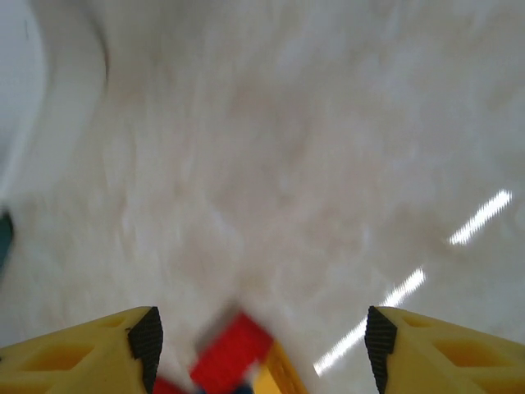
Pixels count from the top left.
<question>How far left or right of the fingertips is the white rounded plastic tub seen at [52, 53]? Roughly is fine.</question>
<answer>0.11 m left</answer>
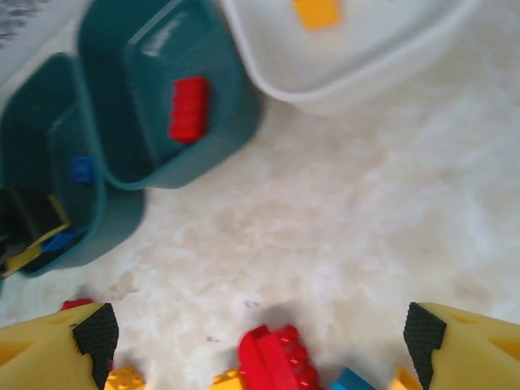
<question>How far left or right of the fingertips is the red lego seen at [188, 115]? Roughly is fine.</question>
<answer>0.07 m left</answer>
